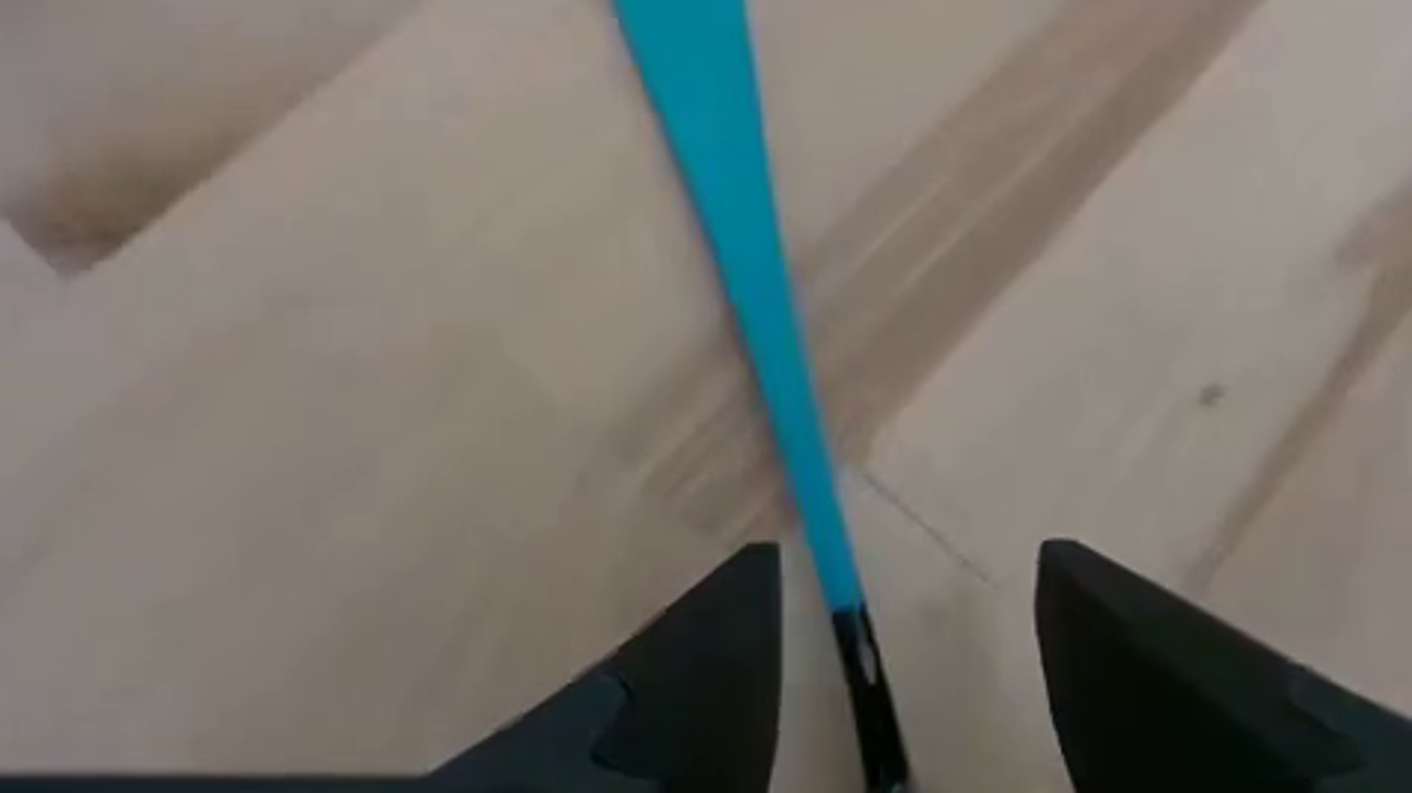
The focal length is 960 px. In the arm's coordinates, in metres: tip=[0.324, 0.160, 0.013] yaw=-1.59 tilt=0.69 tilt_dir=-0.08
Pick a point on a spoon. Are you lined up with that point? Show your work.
Spoon: at (747, 230)
Where the gripper would land if lowered straight down: (884, 603)
Gap right in the picture ≈ -0.019 m
Gap up in the picture ≈ 0.053 m
Picture right, in the arm's axes = (cos(yaw), sin(yaw)) = (cos(-1.59), sin(-1.59)) = (-0.019, -1.000)
Picture up, in the arm's axes = (-sin(yaw), cos(yaw)) = (1.000, -0.019)
Move = gap right * picture right + gap up * picture up = -0.019 * (-0.019, -1.000) + 0.053 * (1.000, -0.019) = (0.053, 0.018) m
Goal = tip + move = (0.324, 0.160) + (0.053, 0.018) = (0.377, 0.178) m
Length of the move = sqrt(0.053^2 + 0.018^2) = 0.056 m
Lined up (within 0.02 m)? 0.056 >= 0.02, so no
